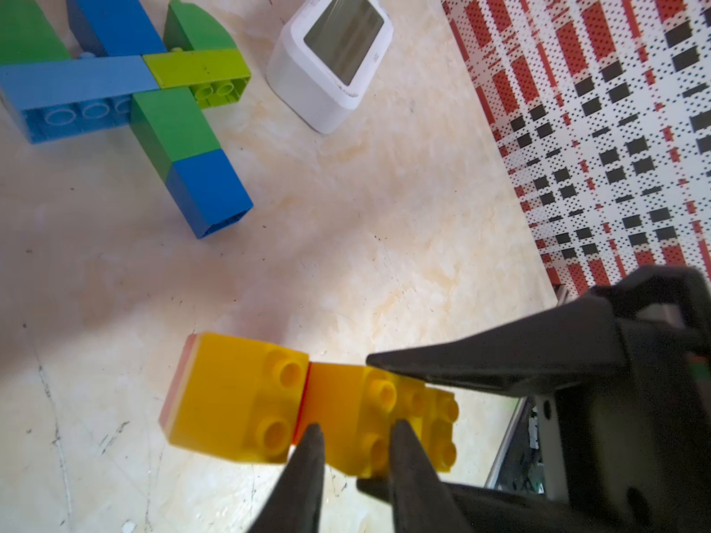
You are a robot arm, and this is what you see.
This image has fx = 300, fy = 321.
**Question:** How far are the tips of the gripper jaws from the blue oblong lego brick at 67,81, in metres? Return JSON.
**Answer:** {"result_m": 0.204}

